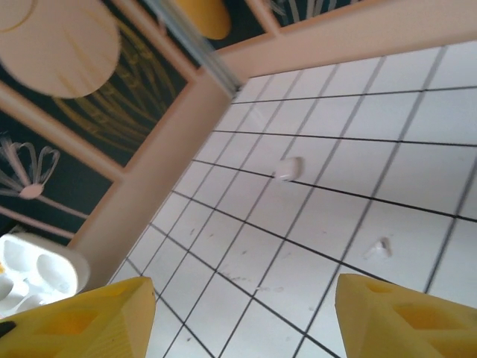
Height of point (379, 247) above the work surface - 0.0 centimeters.
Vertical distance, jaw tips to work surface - 28.9 centimeters.
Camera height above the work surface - 36.4 centimeters.
